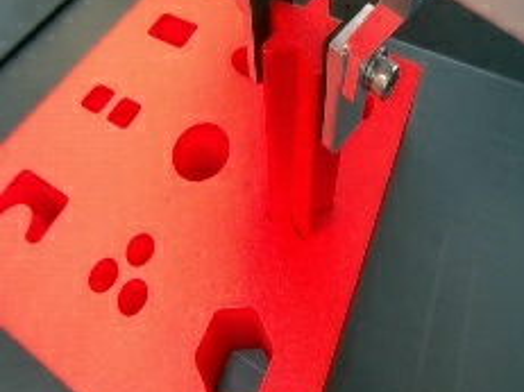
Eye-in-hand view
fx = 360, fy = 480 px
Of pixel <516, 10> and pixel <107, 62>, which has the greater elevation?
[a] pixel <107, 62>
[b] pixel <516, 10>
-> b
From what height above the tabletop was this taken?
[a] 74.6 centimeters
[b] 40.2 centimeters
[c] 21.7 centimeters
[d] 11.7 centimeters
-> c
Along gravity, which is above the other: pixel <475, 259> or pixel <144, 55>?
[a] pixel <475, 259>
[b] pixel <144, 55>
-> b
